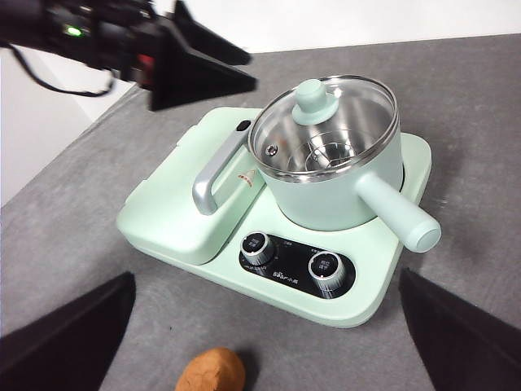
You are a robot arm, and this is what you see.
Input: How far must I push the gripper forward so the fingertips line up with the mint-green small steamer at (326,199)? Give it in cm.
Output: 22.9
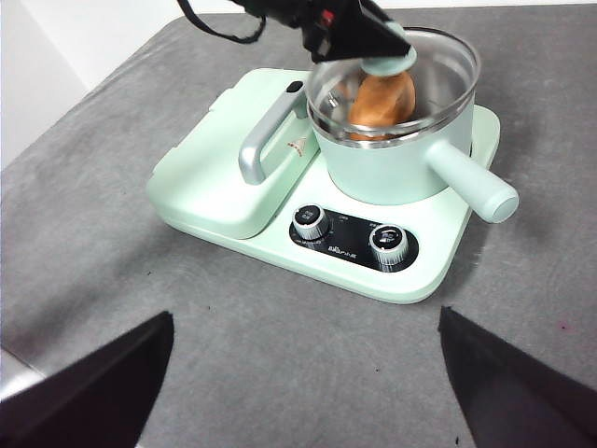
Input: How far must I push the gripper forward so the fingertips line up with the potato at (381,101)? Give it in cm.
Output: 31.4
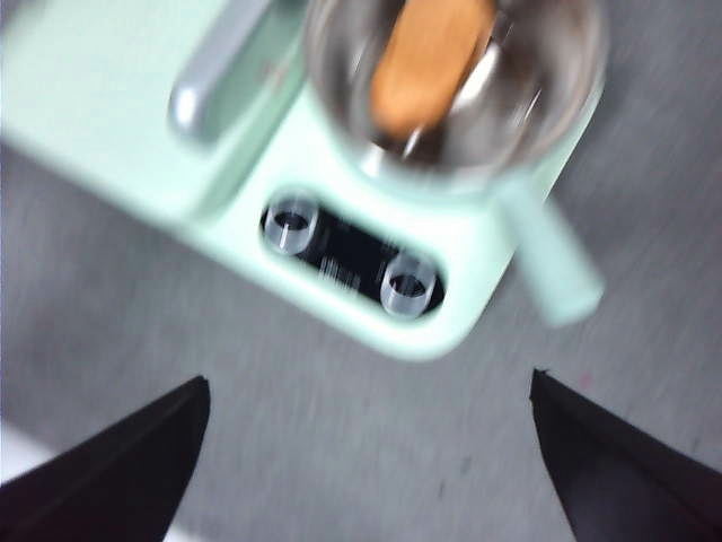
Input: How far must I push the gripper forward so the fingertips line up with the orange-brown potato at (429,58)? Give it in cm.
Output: 18.9
